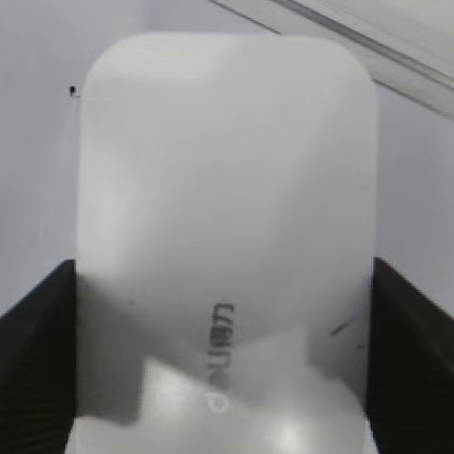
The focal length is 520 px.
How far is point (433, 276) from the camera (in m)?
0.203
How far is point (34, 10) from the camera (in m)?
0.196
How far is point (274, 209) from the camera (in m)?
0.106
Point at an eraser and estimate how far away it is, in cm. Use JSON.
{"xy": [222, 191], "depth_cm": 10.6}
